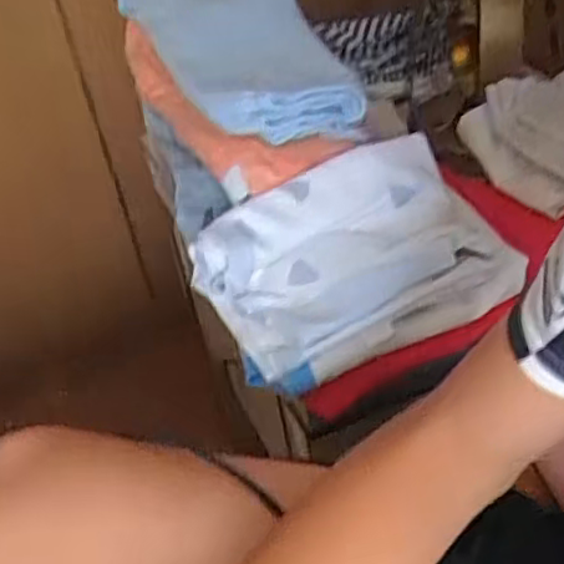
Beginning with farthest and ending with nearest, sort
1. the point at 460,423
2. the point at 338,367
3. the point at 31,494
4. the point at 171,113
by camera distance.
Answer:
the point at 171,113 → the point at 338,367 → the point at 31,494 → the point at 460,423

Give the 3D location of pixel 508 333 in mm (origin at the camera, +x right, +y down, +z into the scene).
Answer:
(109, 24, 362)

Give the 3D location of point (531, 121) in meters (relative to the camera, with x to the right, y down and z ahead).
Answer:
(0.239, -0.153, 0.740)

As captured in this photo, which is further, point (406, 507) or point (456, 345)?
point (456, 345)

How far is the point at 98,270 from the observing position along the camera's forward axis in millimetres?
1776

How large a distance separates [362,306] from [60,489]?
25.5 centimetres

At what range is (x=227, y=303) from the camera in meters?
0.644

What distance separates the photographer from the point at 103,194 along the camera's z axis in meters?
1.523

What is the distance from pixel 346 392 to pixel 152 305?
1347 millimetres

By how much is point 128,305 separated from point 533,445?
5.293ft

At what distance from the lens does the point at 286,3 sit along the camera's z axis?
0.883m

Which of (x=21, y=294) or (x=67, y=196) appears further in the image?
(x=21, y=294)

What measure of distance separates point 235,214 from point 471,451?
32.3 centimetres

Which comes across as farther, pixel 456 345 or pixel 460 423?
pixel 456 345

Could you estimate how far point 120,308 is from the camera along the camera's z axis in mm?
1918

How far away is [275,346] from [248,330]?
30mm

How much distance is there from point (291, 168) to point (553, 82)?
1.067 ft

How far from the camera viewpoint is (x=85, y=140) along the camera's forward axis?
1366 mm

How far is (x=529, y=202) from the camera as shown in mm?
716

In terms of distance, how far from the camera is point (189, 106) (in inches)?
27.84

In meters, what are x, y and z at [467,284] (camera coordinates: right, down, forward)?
(0.152, 0.002, 0.624)

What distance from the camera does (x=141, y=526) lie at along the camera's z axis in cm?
46.6

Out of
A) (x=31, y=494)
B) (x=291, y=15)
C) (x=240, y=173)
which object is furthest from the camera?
(x=291, y=15)
